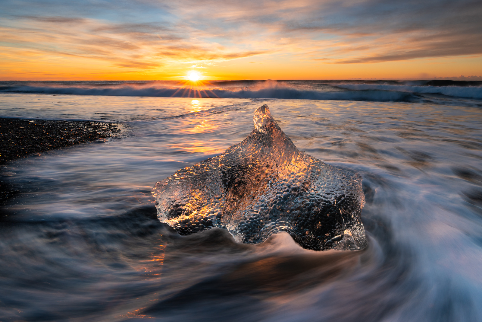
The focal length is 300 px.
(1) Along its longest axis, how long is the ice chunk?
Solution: about 85.0 cm
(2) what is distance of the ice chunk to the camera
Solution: about 117.0 cm
